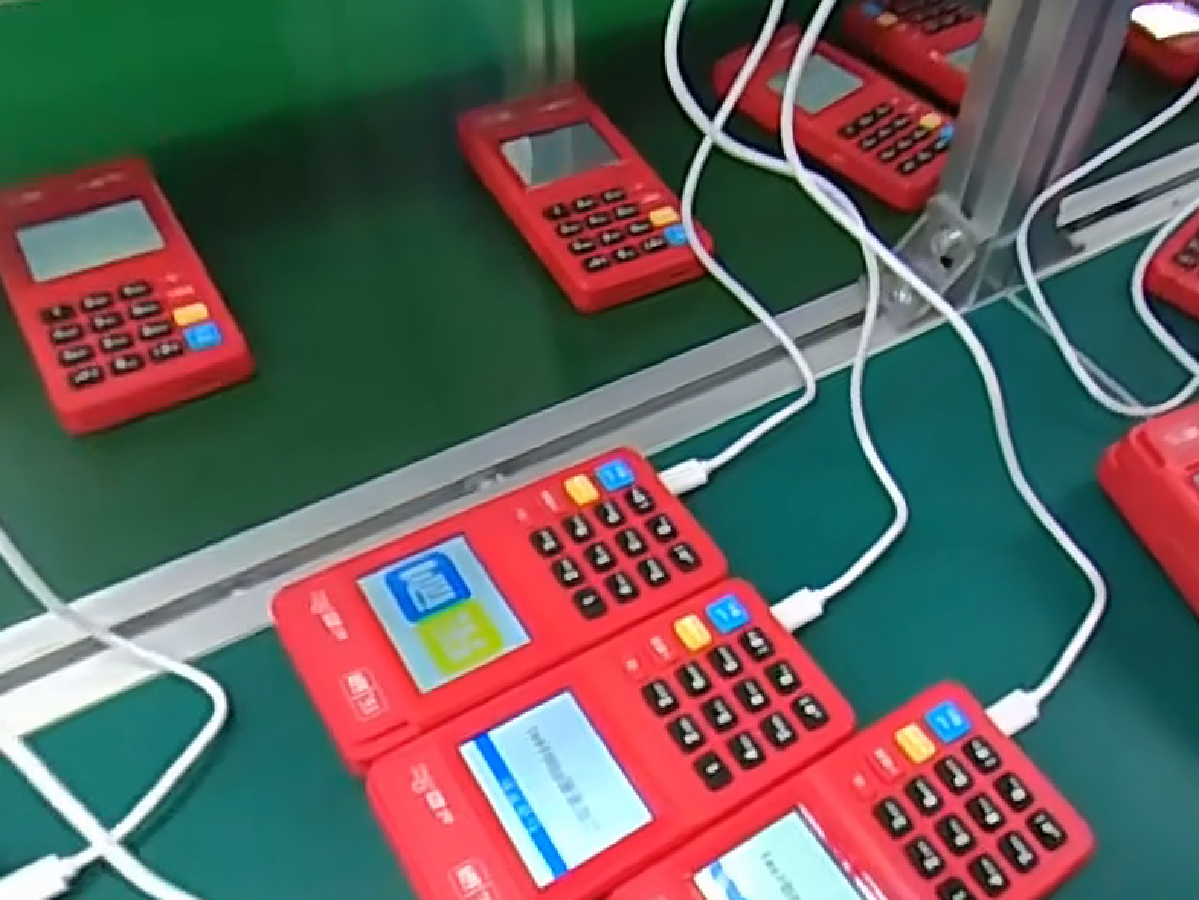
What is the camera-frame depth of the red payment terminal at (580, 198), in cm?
51.4
